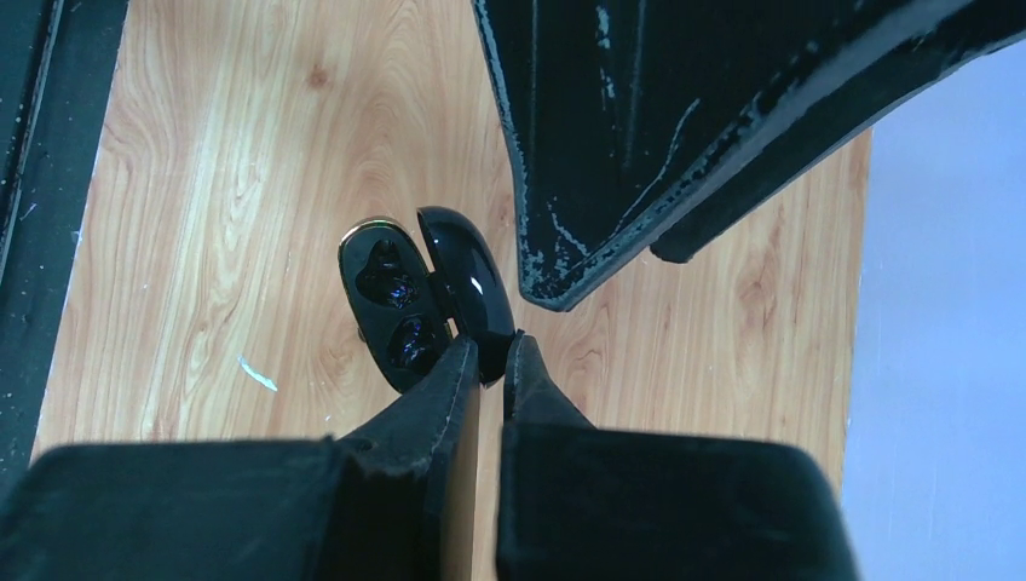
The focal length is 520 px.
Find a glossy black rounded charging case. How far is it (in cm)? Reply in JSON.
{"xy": [408, 299], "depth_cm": 14.6}
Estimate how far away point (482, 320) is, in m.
0.14
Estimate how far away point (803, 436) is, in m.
0.54
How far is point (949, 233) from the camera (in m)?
0.51
